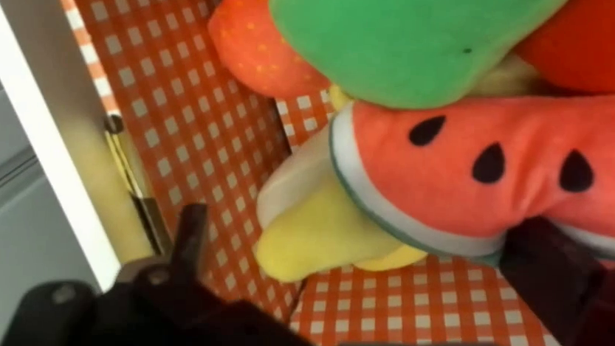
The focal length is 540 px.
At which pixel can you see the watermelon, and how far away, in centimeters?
[437,181], 14.8 centimeters

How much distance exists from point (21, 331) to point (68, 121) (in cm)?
10.0

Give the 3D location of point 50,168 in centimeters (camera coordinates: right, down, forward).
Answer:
(-9.1, -0.1, 18.3)

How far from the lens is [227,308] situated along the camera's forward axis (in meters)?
0.10

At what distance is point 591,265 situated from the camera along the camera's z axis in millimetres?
134

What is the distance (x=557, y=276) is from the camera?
0.14 meters

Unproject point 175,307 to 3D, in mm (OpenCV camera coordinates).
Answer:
(-26, 26, 104)

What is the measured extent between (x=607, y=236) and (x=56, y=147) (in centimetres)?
16.4

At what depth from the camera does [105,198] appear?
190mm

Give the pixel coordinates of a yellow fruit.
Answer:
[318,233]

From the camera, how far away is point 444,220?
0.490 feet

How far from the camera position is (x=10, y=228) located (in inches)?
11.32

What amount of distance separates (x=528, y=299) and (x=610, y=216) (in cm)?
3.3

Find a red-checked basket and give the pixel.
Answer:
(401, 313)

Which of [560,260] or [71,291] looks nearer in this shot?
[71,291]

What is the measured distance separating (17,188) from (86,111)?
0.15 meters

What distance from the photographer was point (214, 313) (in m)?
0.10

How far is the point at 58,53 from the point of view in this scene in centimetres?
17.2
